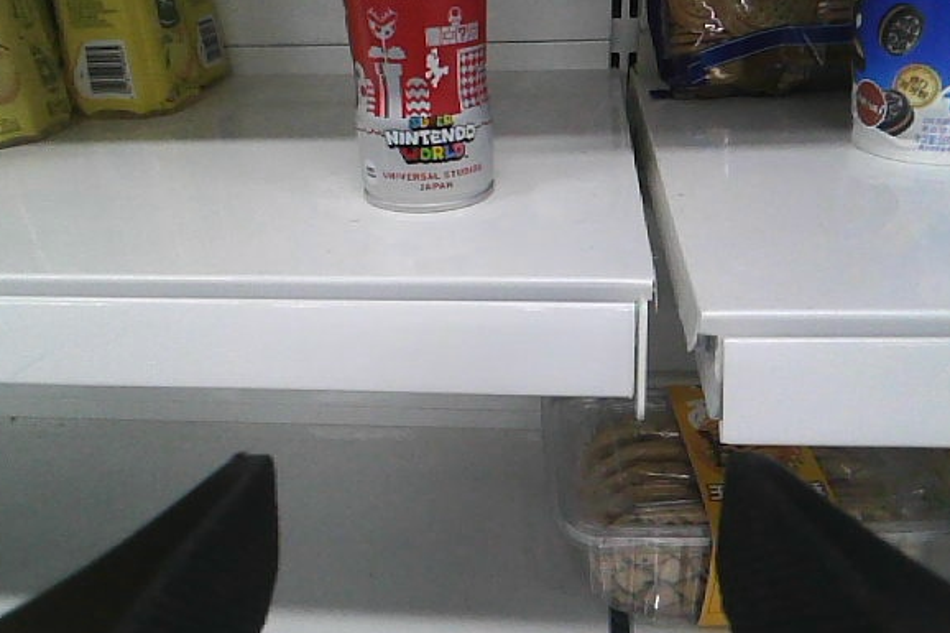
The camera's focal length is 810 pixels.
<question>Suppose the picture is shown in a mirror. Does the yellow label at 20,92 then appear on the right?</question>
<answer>yes</answer>
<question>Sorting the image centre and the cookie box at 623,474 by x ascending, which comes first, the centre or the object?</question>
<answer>the centre</answer>
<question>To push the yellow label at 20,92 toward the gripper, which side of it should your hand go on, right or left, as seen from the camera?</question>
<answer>left</answer>
